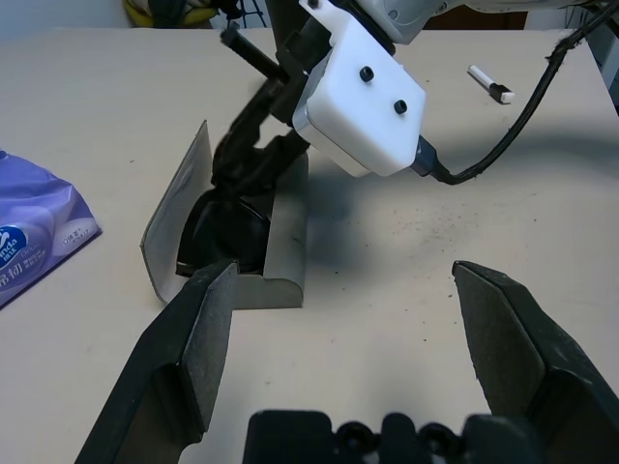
In camera coordinates, pixel x=571, y=65 has a depth of 0.455 m.
The distance from the camera to pixel x=134, y=56 is 0.673 m.
The depth of pixel x=482, y=48 exceeds that of pixel x=329, y=189 by 0.236 m.
Of pixel x=128, y=420 and pixel x=368, y=163, the one sitting further away is pixel x=368, y=163.
